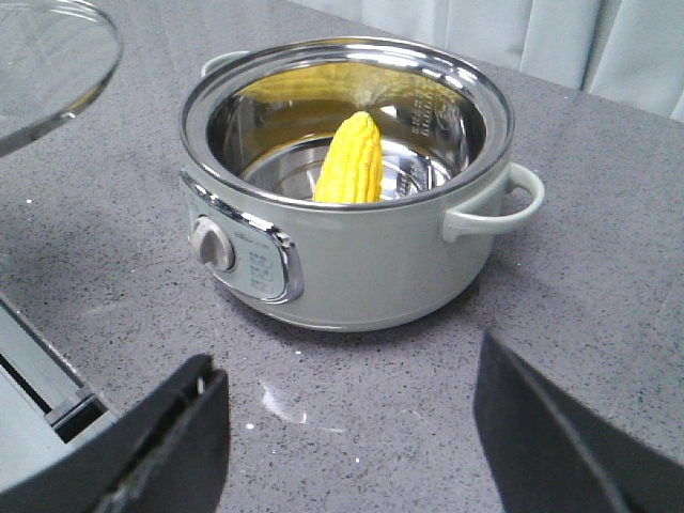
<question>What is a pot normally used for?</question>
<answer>It is used for cooking food.</answer>
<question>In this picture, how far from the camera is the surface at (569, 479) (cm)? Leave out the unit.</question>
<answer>7.3</answer>
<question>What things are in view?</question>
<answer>A pot, corn, a glass lid and a countertop.</answer>
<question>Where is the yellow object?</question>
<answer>Inside the pot.</answer>
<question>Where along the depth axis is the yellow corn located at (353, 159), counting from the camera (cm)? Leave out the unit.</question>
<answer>40.4</answer>
